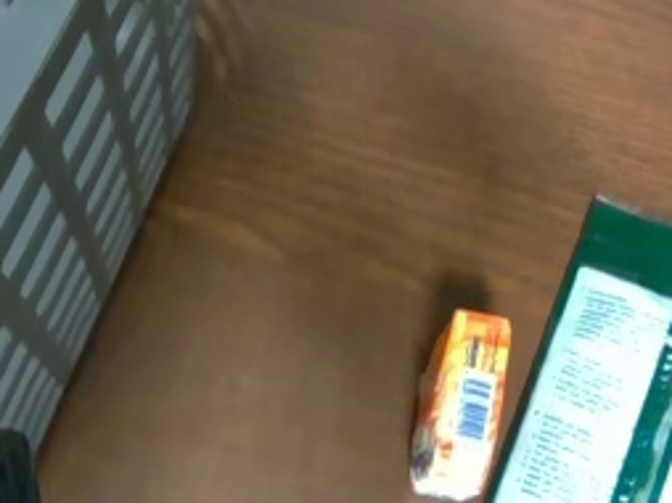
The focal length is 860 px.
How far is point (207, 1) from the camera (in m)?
0.488
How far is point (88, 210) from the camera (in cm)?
29.3
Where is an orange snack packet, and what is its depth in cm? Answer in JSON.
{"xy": [461, 385], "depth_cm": 36.4}
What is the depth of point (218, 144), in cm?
45.3
